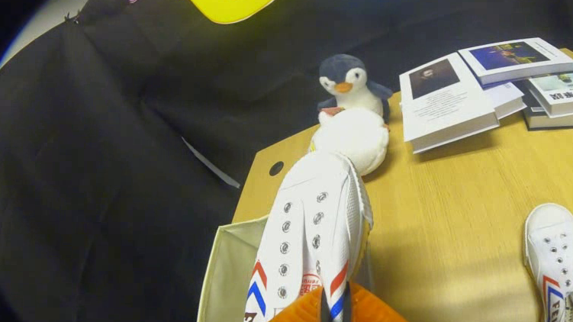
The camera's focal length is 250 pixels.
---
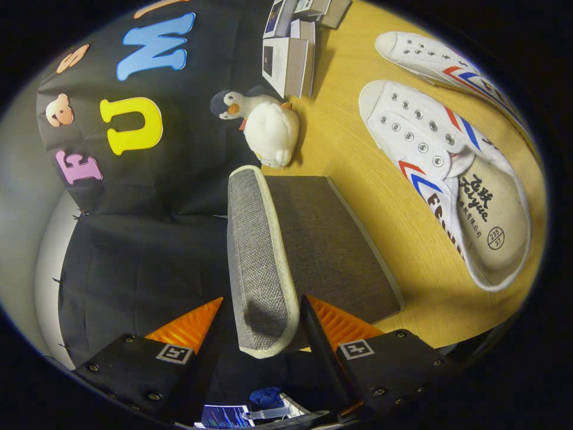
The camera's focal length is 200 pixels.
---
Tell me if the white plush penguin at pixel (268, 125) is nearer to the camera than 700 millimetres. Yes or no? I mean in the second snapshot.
yes
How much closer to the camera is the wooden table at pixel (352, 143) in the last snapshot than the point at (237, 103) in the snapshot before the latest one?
604 millimetres
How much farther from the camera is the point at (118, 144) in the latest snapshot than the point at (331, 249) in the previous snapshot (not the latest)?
468 millimetres
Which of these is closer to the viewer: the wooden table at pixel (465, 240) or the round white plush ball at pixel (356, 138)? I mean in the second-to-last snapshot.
the wooden table
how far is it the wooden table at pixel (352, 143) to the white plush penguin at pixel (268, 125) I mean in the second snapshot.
206 millimetres
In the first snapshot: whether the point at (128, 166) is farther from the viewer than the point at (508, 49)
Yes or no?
yes
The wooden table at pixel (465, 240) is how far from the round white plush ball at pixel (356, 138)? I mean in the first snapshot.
276 millimetres
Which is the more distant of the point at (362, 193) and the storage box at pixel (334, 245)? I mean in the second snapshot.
the point at (362, 193)
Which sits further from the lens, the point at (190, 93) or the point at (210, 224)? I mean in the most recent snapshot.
the point at (210, 224)
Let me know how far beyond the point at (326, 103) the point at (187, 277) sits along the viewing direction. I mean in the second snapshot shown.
491 millimetres
